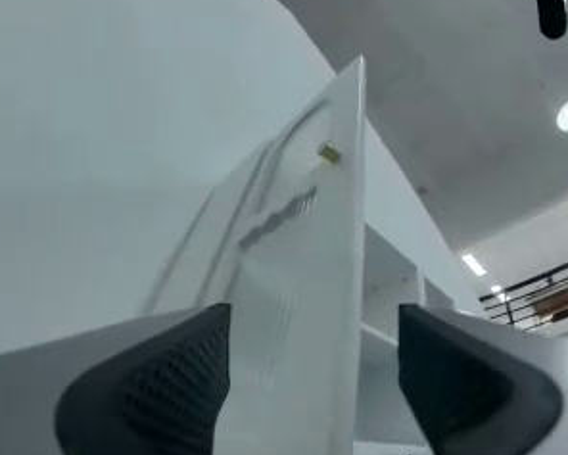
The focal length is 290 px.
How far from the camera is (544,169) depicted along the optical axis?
4108 millimetres

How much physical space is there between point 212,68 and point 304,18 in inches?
149.88

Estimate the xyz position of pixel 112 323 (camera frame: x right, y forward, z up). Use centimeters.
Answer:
(-34.7, 55.7, -20.5)

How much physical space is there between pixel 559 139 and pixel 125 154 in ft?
19.813

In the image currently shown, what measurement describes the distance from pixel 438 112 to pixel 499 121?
1.109 m

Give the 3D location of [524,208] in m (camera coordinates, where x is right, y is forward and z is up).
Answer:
(4.798, 4.742, 0.190)

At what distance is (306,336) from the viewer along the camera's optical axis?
163 mm

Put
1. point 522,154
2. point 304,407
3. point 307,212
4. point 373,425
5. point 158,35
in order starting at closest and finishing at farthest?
point 304,407 < point 307,212 < point 373,425 < point 158,35 < point 522,154

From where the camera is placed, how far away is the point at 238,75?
3.656 ft

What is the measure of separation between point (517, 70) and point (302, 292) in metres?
5.233

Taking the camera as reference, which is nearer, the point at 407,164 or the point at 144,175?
the point at 144,175

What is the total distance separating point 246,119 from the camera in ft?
3.448

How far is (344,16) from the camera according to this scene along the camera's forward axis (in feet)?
11.688

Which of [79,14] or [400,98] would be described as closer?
[79,14]

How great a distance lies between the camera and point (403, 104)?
4339 millimetres

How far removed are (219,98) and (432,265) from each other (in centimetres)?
155.6

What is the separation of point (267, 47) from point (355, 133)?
1.367 metres

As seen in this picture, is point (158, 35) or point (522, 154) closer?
point (158, 35)

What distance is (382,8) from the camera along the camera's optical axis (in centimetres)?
329.5

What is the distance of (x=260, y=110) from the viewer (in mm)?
1128

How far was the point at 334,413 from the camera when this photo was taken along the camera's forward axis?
15.7cm

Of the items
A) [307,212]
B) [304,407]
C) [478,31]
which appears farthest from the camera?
[478,31]

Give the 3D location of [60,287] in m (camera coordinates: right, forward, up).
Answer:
(-0.436, 0.509, -0.132)
